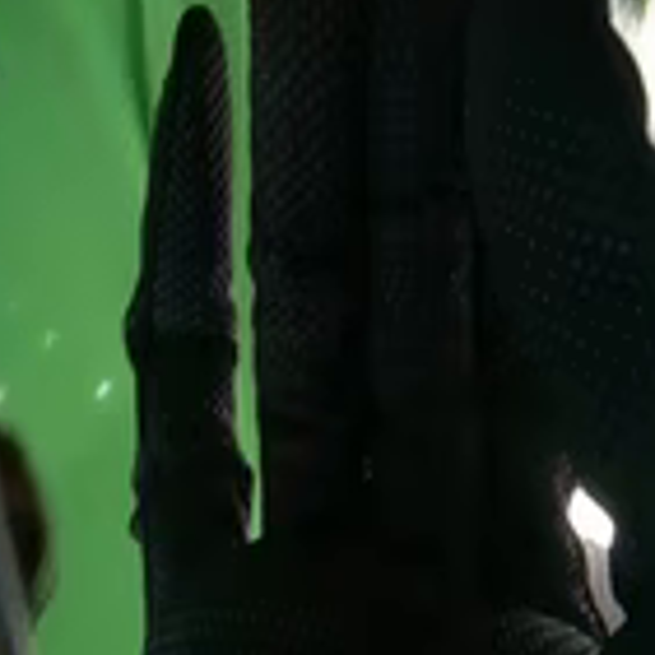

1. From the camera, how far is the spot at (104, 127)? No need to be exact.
118 cm.
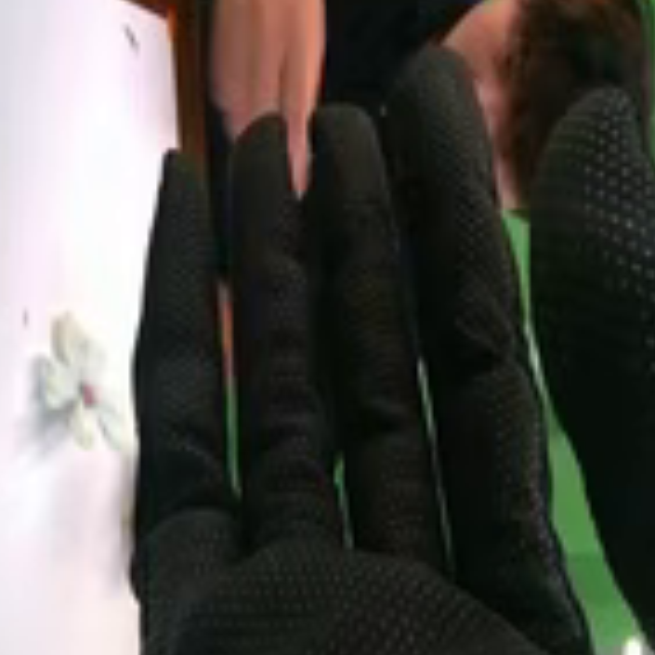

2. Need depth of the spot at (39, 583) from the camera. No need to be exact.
24 cm.
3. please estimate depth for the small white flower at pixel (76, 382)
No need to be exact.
26 cm.
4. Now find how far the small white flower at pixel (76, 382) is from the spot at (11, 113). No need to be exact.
8 cm.
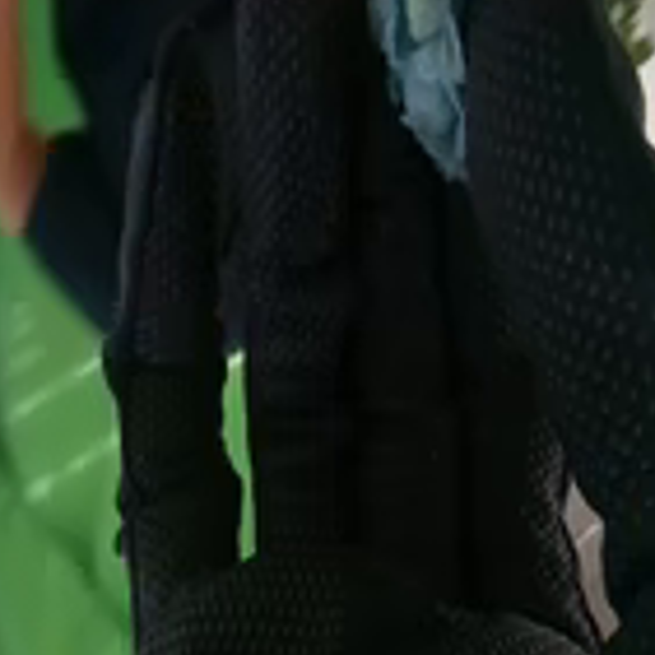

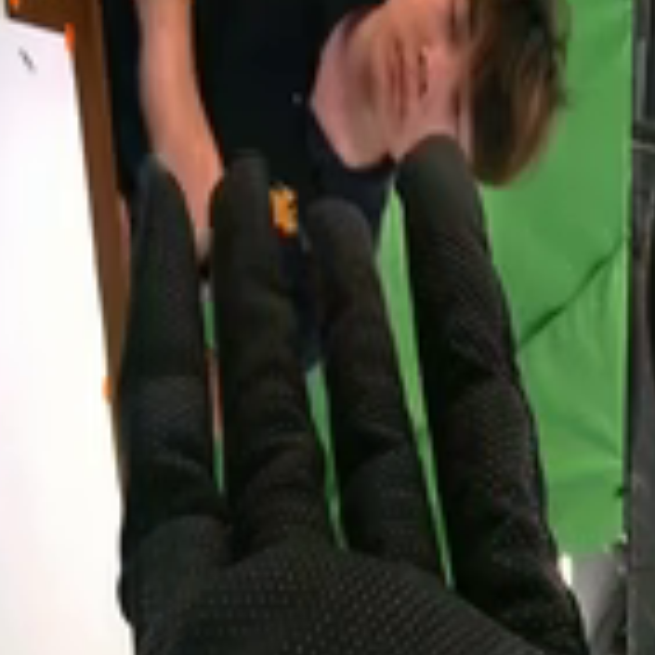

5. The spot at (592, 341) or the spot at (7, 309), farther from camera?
The spot at (592, 341).
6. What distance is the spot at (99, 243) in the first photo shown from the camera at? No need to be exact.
119 cm.
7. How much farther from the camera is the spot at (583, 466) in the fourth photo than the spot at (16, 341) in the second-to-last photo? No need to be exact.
25 cm.
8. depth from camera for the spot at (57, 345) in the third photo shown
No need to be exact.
118 cm.
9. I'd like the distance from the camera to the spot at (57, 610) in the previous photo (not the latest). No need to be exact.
128 cm.
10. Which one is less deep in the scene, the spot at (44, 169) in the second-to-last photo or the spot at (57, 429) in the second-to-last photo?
The spot at (44, 169) in the second-to-last photo.
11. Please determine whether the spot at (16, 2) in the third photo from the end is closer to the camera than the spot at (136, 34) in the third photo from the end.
Yes.
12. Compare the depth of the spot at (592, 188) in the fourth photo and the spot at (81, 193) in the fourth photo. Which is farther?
The spot at (592, 188) in the fourth photo.
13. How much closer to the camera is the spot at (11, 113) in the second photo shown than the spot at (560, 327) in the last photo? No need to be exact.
114 cm.
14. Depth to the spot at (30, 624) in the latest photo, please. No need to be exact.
30 cm.
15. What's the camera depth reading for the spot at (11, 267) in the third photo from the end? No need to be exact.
22 cm.
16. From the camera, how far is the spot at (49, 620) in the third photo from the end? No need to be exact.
24 cm.
